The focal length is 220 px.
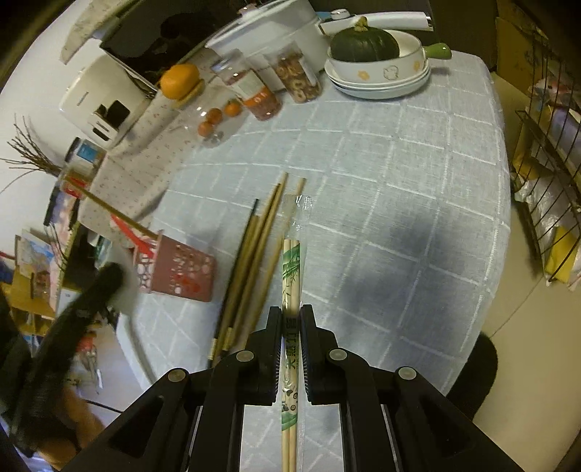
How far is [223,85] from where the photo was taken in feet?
1.15

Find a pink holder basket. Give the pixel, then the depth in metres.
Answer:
(174, 269), 0.245 metres

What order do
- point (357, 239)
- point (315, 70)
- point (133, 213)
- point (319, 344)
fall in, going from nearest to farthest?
point (319, 344)
point (357, 239)
point (315, 70)
point (133, 213)

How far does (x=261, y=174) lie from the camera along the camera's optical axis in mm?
316

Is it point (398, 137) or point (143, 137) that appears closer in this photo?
point (398, 137)

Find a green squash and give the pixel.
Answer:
(363, 44)

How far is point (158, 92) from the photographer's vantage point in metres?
0.44

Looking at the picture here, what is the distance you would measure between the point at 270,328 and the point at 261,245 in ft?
0.60

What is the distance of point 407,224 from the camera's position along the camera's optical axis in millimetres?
203

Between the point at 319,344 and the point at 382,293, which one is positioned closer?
the point at 319,344

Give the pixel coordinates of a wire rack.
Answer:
(544, 163)

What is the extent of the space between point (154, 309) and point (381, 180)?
1.397 feet

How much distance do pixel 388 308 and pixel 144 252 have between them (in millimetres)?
304

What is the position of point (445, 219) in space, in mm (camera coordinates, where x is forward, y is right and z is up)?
(184, 154, 36)

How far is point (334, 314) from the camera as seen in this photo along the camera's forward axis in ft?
0.70

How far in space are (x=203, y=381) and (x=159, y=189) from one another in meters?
0.74

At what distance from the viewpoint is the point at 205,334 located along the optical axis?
284 millimetres

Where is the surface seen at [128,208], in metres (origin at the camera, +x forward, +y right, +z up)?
(0.634, -0.588, 0.169)

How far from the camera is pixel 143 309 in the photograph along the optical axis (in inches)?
14.95

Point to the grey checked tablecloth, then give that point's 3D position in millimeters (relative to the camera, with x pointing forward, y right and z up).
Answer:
(399,182), at (217, 119, 80)

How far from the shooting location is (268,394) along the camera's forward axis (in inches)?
2.54
